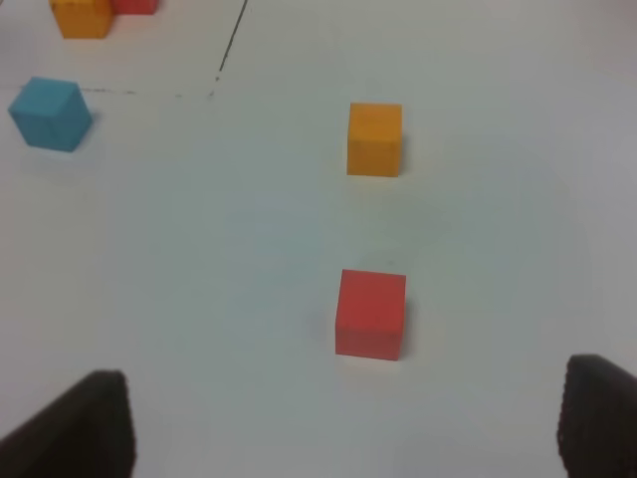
Query: Can you estimate how far the teal-blue cube at 50,114 is from the red cube at 370,313? Answer in a sentence.
Result: A string stretched from the red cube at 370,313 to the teal-blue cube at 50,114 would measure 27.0 cm.
Query: Which sits in front relative to the camera, the teal-blue cube at 50,114 or the red cube at 370,313? Answer in a sentence.
Result: Of the teal-blue cube at 50,114 and the red cube at 370,313, the lower depth value goes to the red cube.
Query: will need to grip the red cube at 370,313, how wide is it
Answer in a sentence.
Result: Side to side, the width of the red cube at 370,313 is about 3.7 cm.
Query: I'm curious how wide the orange cube at 374,141 is. Tell me briefly.
Result: In reality, the orange cube at 374,141 is 3.6 cm wide.
Query: In this picture, how far from the camera is the orange cube at 374,141? Answer in a sentence.
Result: The camera sees the orange cube at 374,141 at a depth of 41.0 cm.
